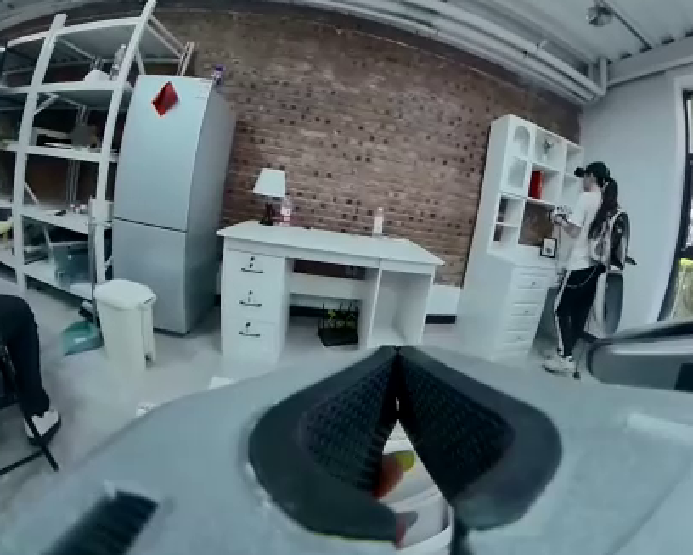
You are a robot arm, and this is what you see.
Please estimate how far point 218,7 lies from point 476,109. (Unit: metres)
~2.50 m
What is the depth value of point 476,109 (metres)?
~1.75 m
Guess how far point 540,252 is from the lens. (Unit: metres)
~2.14 m
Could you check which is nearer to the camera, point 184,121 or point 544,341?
point 184,121
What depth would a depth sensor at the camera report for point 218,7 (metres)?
~1.39 m
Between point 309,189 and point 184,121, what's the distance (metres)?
~0.99 m
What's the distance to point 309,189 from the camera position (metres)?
~1.92 m
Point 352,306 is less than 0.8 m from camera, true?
no
